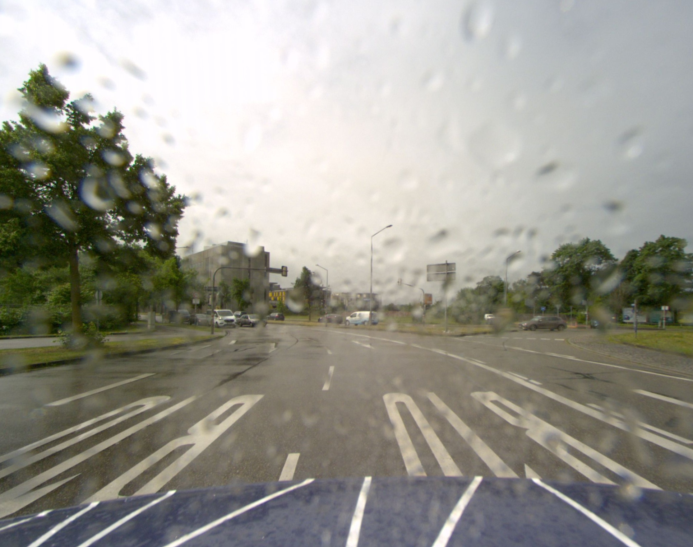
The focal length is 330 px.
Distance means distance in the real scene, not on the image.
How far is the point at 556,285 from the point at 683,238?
26495 mm

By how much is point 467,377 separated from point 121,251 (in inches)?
620

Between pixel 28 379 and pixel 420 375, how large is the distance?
10.2m

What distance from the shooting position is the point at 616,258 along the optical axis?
7262cm

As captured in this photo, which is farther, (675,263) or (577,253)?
(577,253)

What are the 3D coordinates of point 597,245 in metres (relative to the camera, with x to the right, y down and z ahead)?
(56.95, -6.22, 71.28)

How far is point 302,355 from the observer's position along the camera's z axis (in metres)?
12.7

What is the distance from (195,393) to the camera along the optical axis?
268 inches

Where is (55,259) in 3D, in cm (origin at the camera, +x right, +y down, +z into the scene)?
(-1068, -42, 1304)

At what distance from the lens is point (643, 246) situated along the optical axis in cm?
5956

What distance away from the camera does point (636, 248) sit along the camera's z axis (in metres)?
59.9

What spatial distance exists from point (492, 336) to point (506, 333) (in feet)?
16.6

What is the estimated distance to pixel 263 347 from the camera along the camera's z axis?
626 inches

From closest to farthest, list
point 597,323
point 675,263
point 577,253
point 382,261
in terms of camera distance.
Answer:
1. point 382,261
2. point 597,323
3. point 675,263
4. point 577,253

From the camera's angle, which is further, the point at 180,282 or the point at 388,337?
the point at 180,282

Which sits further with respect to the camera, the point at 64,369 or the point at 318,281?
the point at 318,281

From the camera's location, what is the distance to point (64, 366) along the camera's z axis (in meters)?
10.5

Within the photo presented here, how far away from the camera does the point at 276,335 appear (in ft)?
81.8

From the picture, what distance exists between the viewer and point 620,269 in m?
62.2

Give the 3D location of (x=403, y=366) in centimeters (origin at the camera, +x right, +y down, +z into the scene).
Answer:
(179, 289, 970)

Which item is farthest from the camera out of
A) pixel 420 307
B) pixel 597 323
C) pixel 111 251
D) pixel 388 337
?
pixel 420 307

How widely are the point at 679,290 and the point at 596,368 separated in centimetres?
6809

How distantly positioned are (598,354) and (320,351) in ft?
36.0
